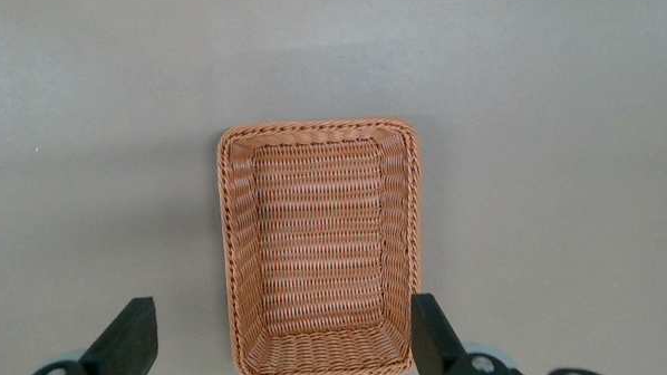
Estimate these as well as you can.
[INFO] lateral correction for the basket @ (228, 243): left
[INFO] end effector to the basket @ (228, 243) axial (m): 0.358
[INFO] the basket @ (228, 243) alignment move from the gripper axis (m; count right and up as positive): [-0.090, -0.103]
